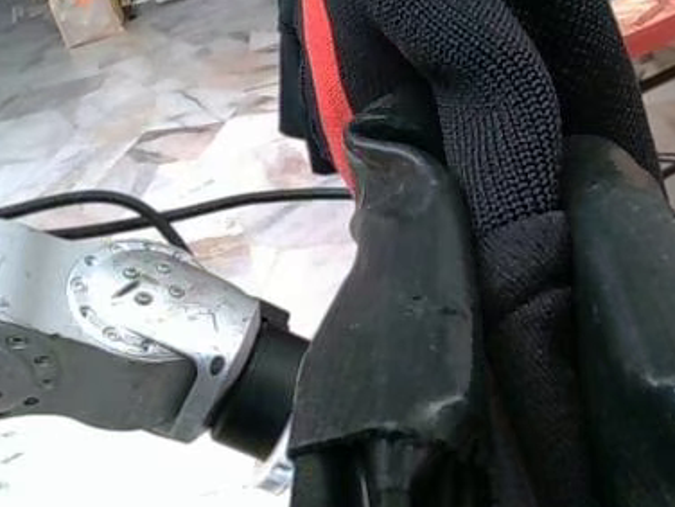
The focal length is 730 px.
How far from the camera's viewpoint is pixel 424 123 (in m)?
0.09

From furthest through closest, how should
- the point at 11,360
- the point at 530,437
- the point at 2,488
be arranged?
the point at 2,488, the point at 11,360, the point at 530,437

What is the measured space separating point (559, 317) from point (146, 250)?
0.24m

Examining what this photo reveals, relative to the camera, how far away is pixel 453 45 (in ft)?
0.26

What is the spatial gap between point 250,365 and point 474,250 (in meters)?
0.21

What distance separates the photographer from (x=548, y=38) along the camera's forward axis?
0.08 m

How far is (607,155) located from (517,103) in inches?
0.48

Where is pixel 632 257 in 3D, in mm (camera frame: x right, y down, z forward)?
(27, 0, 63)

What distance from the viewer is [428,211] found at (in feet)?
0.24

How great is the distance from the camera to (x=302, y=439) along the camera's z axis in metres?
0.07

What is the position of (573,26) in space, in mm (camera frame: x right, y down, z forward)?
(28, -27, 83)

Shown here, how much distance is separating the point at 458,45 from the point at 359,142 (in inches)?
0.67

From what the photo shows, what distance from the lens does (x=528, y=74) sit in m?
0.08

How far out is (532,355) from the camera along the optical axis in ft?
0.22

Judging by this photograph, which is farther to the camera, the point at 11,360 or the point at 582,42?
the point at 11,360

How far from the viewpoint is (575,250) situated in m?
0.07

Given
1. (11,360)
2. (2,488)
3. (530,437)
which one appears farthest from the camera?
(2,488)

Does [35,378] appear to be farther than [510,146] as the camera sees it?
Yes

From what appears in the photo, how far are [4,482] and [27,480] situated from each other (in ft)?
0.14

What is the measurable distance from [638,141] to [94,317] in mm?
219

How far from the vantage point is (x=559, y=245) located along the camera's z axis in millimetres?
71

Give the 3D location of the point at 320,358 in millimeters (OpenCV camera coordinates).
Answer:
(-1, 9, 68)
